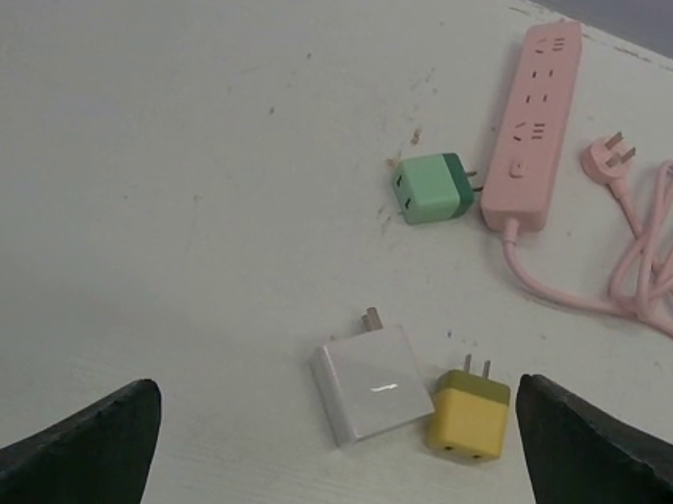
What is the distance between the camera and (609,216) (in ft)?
1.525

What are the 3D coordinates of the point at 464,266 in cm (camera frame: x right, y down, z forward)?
(8.8, 1.0, 41.4)

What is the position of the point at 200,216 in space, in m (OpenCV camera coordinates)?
(-0.084, -0.022, 0.388)

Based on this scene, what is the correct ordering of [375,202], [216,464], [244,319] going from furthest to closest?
[375,202] > [244,319] > [216,464]

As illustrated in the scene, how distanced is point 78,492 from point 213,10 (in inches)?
16.76

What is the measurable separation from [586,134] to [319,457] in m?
0.344

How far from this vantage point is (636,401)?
0.395m

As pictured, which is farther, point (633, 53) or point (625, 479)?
point (633, 53)

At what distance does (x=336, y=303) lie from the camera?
0.381m

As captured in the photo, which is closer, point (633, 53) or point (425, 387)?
point (425, 387)

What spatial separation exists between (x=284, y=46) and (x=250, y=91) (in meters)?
0.053

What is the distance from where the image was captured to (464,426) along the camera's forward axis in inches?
13.23

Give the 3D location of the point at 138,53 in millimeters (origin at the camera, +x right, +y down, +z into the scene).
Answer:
(-136, -136, 434)

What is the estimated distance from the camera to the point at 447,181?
1.344 feet

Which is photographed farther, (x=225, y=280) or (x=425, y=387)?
(x=225, y=280)

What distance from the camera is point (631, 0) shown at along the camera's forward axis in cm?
56.9

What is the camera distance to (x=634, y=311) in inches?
16.27

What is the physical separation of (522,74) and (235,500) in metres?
0.373

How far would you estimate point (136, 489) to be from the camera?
0.131 metres

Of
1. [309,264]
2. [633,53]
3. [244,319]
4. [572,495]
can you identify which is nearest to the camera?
[572,495]

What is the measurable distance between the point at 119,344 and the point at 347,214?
0.164 m

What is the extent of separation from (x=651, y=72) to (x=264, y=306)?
432mm

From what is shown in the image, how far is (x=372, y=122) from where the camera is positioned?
0.452m
